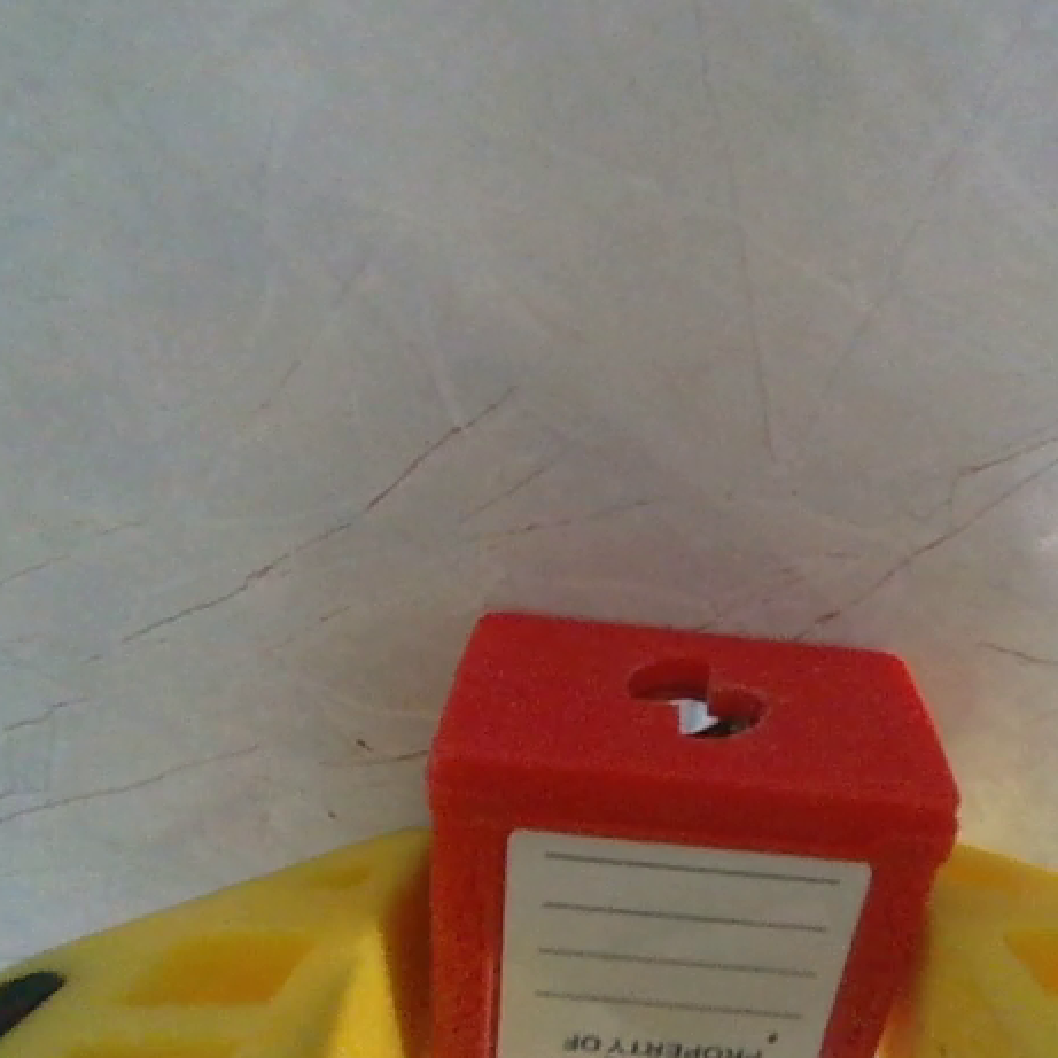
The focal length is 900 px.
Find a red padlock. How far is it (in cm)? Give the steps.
Pixel: (696, 829)
Edges: (434, 849), (948, 849)
Size in the image = 948 - 434 = 514 px
Physical size ≈ 3.8 cm
Distance from the camera = focal length · physical size / size in the image = 900 · 3.8 / 514 = 6.7 cm
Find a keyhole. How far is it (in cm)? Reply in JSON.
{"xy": [708, 710], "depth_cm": 7.5}
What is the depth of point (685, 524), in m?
0.076
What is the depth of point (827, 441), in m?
0.073
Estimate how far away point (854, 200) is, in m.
0.065
